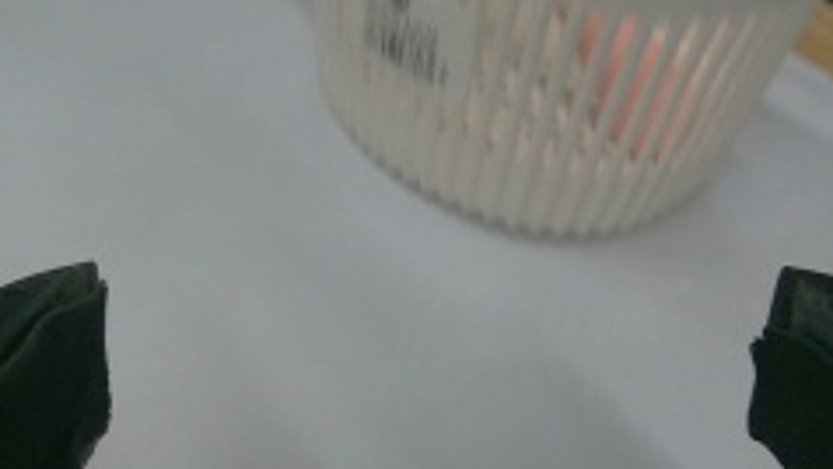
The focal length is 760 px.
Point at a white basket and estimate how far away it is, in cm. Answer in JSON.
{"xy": [558, 43], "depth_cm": 18.5}
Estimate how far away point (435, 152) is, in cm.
23.0
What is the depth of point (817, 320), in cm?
8.2
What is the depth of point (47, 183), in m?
0.246
